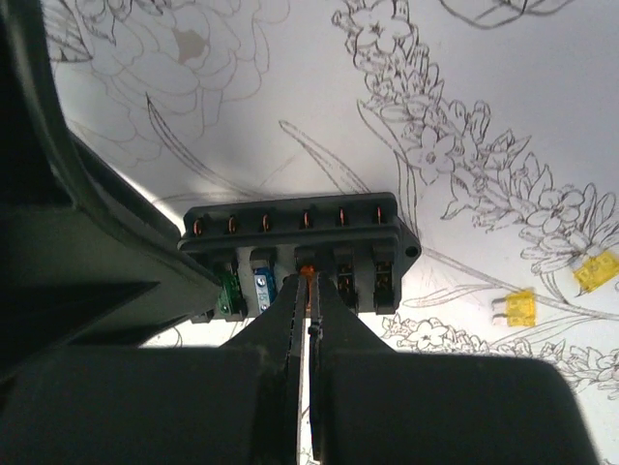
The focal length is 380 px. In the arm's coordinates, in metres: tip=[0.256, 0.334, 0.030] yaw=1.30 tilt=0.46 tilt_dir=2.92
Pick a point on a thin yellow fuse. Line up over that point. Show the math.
Thin yellow fuse: at (601, 268)
Going straight down, the gripper lands at: (302, 244)
Gap right in the picture ≈ 0.137 m
Gap up in the picture ≈ -0.009 m
Picture right, in the arm's axes = (cos(yaw), sin(yaw)) = (cos(1.30), sin(1.30)) = (0.267, 0.964)
Picture up, in the arm's axes = (-sin(yaw), cos(yaw)) = (-0.964, 0.267)
Move = gap right · picture right + gap up · picture up = 0.137 · (0.267, 0.964) + (-0.009) · (-0.964, 0.267) = (0.045, 0.130) m
Target = tip + move = (0.256, 0.334) + (0.045, 0.130) = (0.301, 0.464) m
Distance to move = √(0.045² + 0.130²) = 0.138 m
Lined up before moving (within 0.02 m)? 0.138 ≥ 0.02, so no
